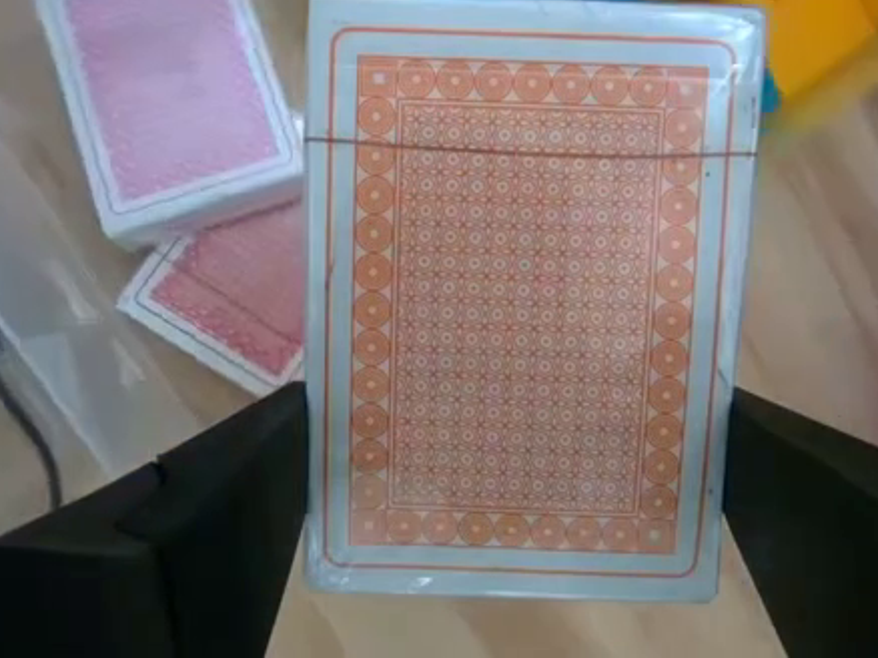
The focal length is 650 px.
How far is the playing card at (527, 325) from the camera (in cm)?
9.8
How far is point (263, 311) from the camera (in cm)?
22.7
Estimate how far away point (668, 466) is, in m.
0.099
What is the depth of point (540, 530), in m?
0.100
